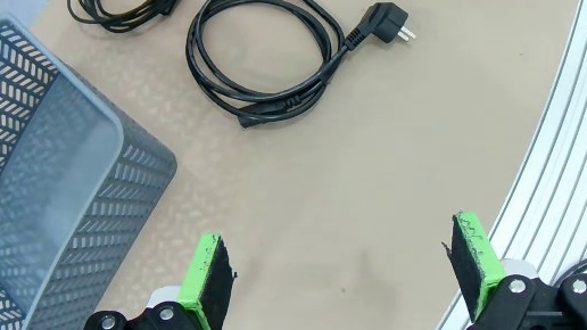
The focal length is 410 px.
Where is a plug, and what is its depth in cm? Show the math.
Pixel: (383, 19)
Edge pixels: (375, 5), (380, 39)
Size in pixels = √((380 − 375)² + (39 − 5)²) = 34 px
Real size ≈ 3.5 cm
Depth = focal length × real size / size in pixels = 410 × 3.5 / 34 = 42.2 cm
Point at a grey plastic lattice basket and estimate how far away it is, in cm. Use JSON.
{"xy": [73, 178], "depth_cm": 37.9}
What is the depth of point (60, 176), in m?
0.379
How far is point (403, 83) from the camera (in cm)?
40.5
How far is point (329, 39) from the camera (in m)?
0.408
